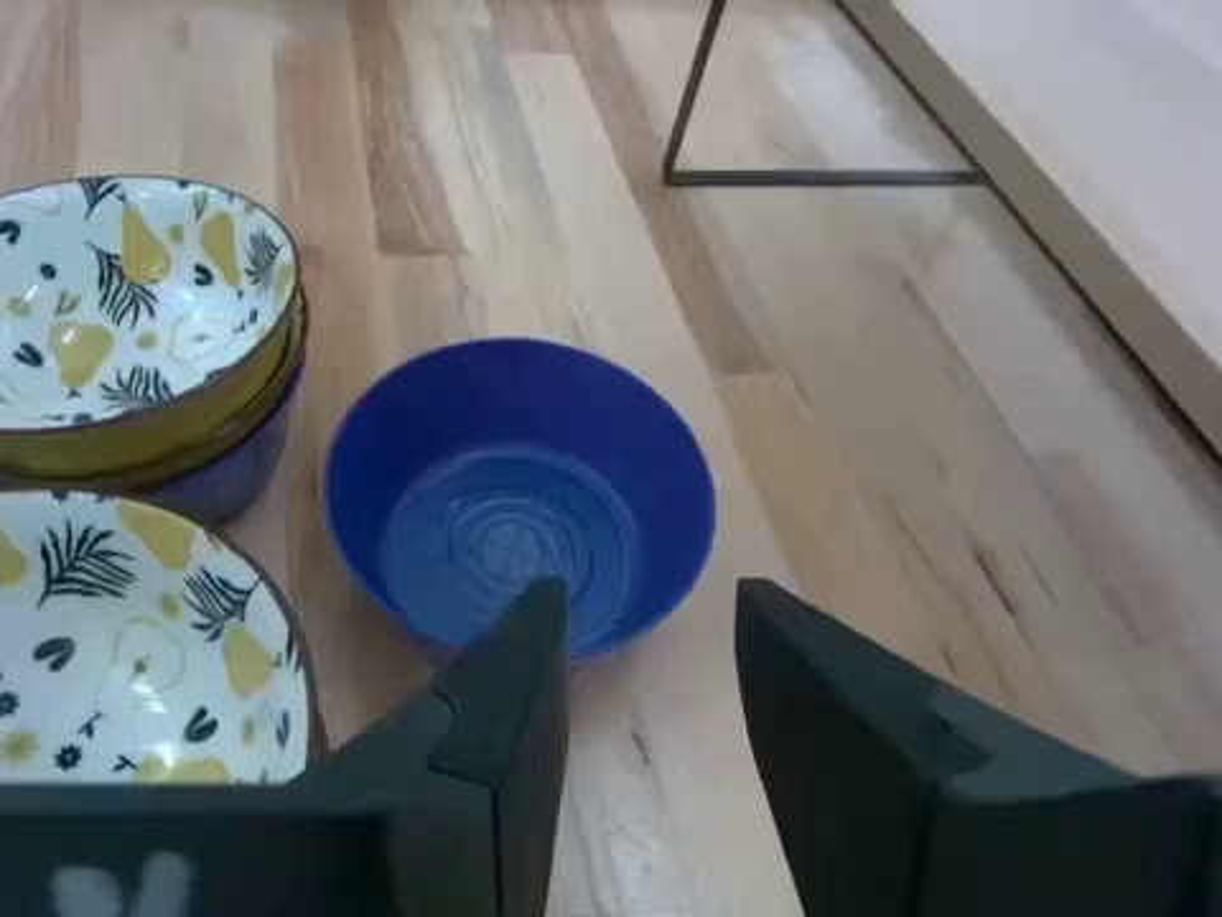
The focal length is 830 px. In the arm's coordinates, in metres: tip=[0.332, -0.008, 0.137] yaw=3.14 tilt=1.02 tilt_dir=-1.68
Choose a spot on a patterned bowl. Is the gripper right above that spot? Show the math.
Patterned bowl: pixel (64, 332)
Spot straight below the gripper: (515, 862)
Gap right in the image ≈ -0.166 m
Gap up in the image ≈ 0.156 m
Image right, in the arm's axes = (cos(yaw), sin(yaw)) = (cos(3.14), sin(3.14)) = (-1.000, 0.002)
Image up, in the arm's axes = (-sin(yaw), cos(yaw)) = (-0.002, -1.000)
Move = gap right · image right + gap up · image up = -0.166 · (-1.000, 0.002) + 0.156 · (-0.002, -1.000) = (0.166, -0.156) m
Target = tip + move = (0.332, -0.008) + (0.166, -0.156) = (0.498, -0.164) m
Distance to move = √(0.166² + (-0.156)²) = 0.228 m
Lined up (within 0.02 m)? 0.228 ≥ 0.02, so no
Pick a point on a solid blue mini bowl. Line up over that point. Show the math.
Solid blue mini bowl: pixel (515, 462)
Spot straight below the gripper: (515, 862)
Gap right in the image ≈ -0.007 m
Gap up in the image ≈ 0.136 m
Image right, in the arm's axes = (cos(yaw), sin(yaw)) = (cos(3.14), sin(3.14)) = (-1.000, 0.002)
Image up, in the arm's axes = (-sin(yaw), cos(yaw)) = (-0.002, -1.000)
Move = gap right · image right + gap up · image up = -0.007 · (-1.000, 0.002) + 0.136 · (-0.002, -1.000) = (0.007, -0.136) m
Target = tip + move = (0.332, -0.008) + (0.007, -0.136) = (0.339, -0.144) m
Distance to move = √(0.007² + (-0.136)²) = 0.136 m
Lined up to begin with (within 0.02 m)? 0.136 ≥ 0.02, so no
